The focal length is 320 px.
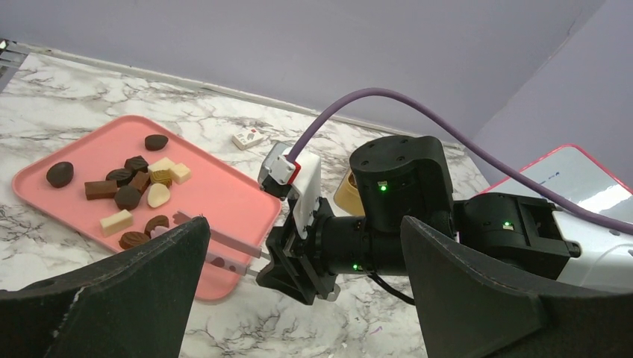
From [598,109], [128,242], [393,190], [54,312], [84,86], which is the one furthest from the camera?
[598,109]

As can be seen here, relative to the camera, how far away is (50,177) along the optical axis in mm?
408

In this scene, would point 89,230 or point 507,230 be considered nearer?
point 507,230

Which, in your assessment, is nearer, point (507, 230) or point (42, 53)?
point (507, 230)

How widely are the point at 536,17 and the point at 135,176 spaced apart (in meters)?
0.937

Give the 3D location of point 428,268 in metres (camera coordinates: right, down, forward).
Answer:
(0.038, 0.030, 0.113)

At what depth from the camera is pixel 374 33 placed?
0.715 meters

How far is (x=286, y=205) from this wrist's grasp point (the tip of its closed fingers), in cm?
42.4

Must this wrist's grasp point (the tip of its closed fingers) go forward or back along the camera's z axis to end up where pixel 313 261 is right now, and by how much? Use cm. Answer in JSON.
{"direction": "forward", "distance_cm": 15.4}

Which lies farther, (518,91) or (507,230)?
(518,91)

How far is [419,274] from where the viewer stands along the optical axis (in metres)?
0.123

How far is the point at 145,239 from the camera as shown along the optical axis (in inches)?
16.00

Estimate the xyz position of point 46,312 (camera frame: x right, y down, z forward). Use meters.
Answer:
(-0.051, 0.024, 0.060)

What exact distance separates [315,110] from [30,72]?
1.813 feet

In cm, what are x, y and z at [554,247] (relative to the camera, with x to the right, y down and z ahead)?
(16.7, 4.6, 22.7)

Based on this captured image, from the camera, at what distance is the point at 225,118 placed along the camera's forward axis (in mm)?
654

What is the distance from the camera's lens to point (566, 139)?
0.825m

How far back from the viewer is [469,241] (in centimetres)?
26.0

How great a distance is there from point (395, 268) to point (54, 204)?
0.420 meters

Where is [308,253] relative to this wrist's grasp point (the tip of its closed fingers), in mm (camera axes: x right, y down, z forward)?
(-3, 46, 147)

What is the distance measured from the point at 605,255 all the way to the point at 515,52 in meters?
0.799

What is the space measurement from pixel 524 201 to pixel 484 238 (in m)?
0.055

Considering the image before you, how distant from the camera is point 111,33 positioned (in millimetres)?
599

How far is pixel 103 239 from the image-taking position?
1.304 ft

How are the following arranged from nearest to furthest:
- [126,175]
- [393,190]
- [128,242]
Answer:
[393,190]
[128,242]
[126,175]

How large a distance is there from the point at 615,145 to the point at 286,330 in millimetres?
836

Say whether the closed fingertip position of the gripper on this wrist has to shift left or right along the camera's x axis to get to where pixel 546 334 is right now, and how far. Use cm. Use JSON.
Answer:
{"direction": "right", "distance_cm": 4.7}
